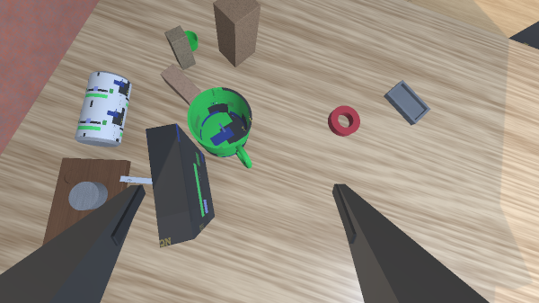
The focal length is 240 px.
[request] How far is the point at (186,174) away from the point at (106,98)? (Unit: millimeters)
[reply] 259
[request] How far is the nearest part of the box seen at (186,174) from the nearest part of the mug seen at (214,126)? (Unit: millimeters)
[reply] 6
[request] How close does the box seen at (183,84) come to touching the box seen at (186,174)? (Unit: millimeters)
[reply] 98
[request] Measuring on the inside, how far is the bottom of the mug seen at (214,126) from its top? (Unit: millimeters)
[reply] 103
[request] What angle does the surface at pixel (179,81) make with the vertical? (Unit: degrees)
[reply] 90
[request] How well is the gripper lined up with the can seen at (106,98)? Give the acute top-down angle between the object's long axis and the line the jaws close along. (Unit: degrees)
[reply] 87
